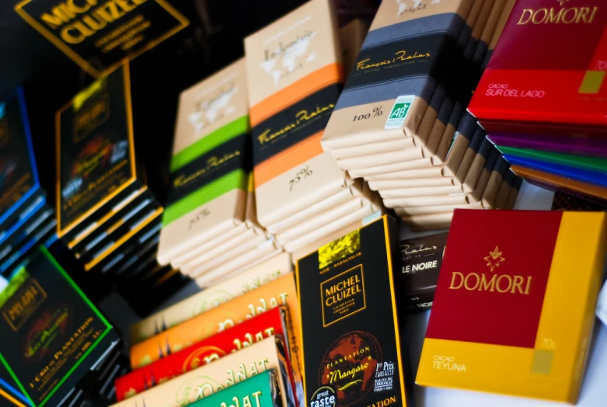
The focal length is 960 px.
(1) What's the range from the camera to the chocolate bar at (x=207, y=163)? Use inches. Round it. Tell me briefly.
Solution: Somewhere near 27 in.
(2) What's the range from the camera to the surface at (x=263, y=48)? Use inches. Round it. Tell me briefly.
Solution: Somewhere near 27 in.
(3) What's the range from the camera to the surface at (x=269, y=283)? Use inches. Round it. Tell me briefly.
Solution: Somewhere near 25 in.
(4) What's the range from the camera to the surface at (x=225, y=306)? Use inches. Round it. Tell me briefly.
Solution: Somewhere near 25 in.
